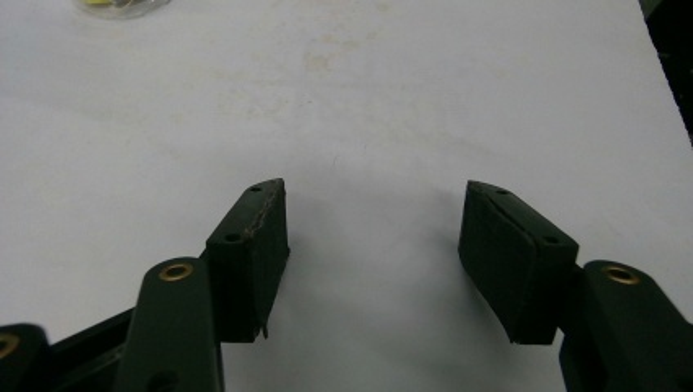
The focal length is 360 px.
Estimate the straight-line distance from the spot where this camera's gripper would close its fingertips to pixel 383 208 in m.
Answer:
0.006

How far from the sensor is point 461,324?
0.100 m

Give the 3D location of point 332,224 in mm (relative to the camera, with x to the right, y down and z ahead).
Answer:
(-4, 9, 114)

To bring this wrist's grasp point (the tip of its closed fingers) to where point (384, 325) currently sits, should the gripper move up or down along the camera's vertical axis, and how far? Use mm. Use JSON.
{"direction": "down", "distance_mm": 30}

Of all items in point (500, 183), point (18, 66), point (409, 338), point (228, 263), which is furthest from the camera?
point (18, 66)

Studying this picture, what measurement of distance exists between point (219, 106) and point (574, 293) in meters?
0.127

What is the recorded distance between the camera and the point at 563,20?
0.562 feet

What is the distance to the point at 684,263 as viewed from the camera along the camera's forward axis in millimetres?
110

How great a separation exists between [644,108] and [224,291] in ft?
0.565

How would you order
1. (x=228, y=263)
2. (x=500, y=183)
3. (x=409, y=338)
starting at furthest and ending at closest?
(x=500, y=183) → (x=409, y=338) → (x=228, y=263)

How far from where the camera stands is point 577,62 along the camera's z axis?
6.16 inches

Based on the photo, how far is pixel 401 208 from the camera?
11.7cm

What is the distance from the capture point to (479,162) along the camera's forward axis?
5.01 inches

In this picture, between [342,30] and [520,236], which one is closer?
[520,236]

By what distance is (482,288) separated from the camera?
3.27 inches

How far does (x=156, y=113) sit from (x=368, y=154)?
8.2 centimetres

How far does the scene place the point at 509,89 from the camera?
0.483 ft

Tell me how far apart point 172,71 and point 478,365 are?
0.501 ft

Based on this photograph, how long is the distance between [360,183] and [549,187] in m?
0.066

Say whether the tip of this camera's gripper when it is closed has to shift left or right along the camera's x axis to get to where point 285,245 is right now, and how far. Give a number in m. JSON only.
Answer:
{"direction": "left", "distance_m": 0.026}

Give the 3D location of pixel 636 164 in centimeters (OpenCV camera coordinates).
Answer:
(10.7, -1.2, 12.9)

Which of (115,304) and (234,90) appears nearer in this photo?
(115,304)

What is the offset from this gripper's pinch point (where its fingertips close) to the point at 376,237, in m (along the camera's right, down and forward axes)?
(0.001, 0.007, 0.000)

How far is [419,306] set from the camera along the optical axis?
0.102 metres

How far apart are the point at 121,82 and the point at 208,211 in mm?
73

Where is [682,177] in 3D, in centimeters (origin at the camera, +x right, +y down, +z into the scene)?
(12.1, -0.7, 12.7)

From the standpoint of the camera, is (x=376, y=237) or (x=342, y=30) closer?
(x=376, y=237)
